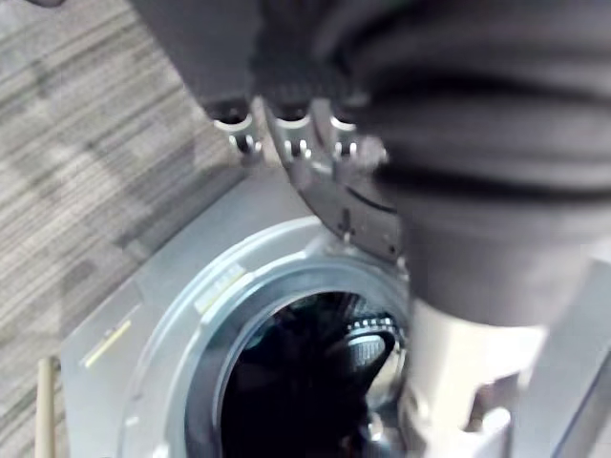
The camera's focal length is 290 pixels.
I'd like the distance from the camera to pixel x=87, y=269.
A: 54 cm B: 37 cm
A
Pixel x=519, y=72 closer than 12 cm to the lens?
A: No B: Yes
B
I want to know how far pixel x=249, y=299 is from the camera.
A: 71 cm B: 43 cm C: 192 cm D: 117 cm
B
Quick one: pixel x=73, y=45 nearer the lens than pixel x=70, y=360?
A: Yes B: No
A
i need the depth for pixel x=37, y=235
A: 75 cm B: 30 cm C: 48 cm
C
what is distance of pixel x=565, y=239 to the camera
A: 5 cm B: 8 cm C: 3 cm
B
